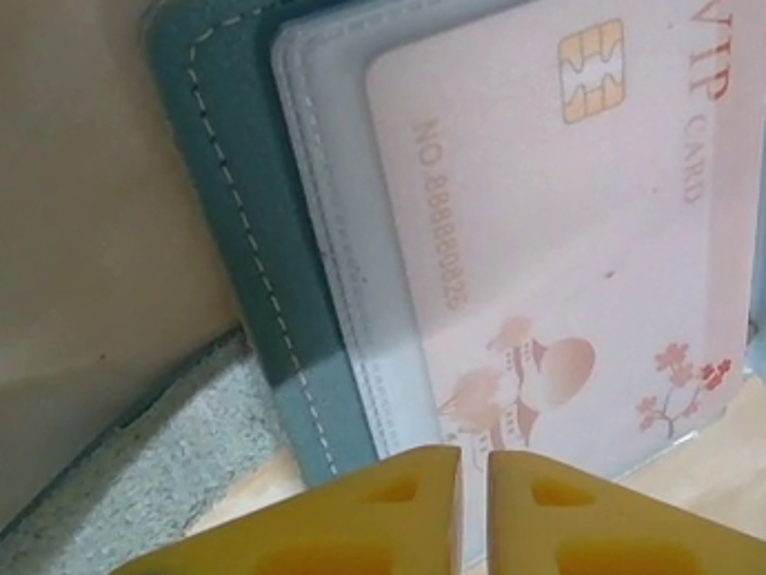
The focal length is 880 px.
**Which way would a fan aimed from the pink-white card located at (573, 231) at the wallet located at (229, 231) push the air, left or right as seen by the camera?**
left

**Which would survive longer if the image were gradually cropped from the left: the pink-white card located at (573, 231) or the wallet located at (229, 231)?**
the pink-white card

